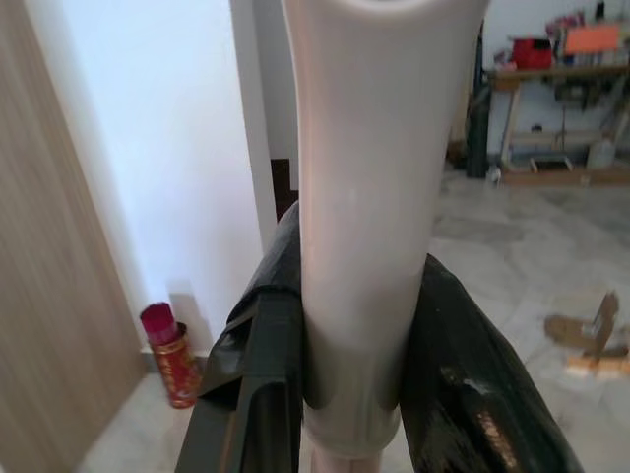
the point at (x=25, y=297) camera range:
846 mm.
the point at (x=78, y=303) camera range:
976 mm.
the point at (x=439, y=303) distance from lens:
64 mm.
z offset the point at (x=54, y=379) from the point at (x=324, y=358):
837 mm.
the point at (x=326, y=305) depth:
64 mm.
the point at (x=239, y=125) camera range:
902 mm.
